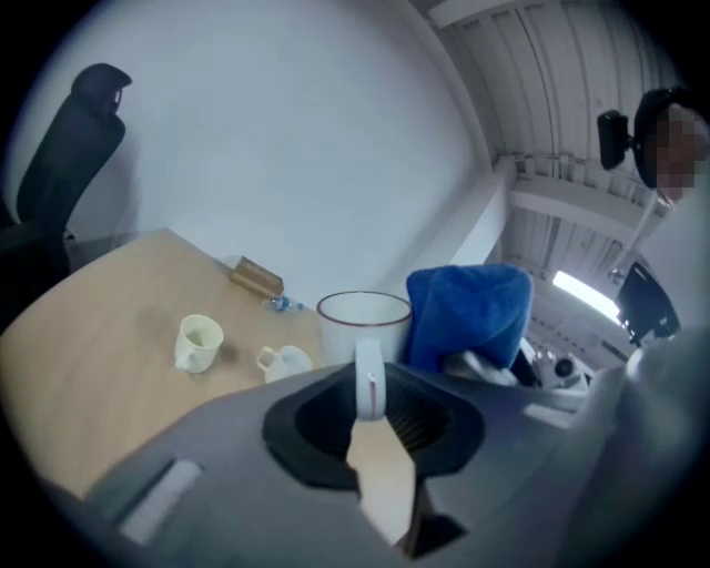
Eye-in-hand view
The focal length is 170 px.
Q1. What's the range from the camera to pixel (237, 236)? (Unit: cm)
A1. 62.1 cm, roughly.

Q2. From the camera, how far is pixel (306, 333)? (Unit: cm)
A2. About 69.4 cm from the camera.

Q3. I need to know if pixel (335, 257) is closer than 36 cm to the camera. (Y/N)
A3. N.

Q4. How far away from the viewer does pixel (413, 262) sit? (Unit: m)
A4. That's 1.193 m.

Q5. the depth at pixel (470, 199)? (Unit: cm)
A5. 111.2 cm.

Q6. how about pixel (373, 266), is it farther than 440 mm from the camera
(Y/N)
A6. Y.

